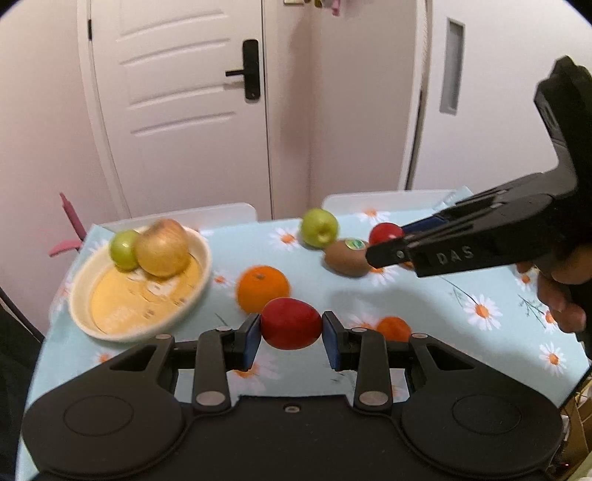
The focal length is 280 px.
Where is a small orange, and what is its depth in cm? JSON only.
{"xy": [259, 284], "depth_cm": 27.4}
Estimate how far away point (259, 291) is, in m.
0.27
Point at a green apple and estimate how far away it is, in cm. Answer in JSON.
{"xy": [319, 229], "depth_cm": 35.7}
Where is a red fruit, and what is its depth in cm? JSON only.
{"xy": [291, 324], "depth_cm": 13.4}
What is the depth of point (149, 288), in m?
0.32
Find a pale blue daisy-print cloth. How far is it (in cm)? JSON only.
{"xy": [490, 314], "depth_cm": 27.9}
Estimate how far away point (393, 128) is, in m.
0.49
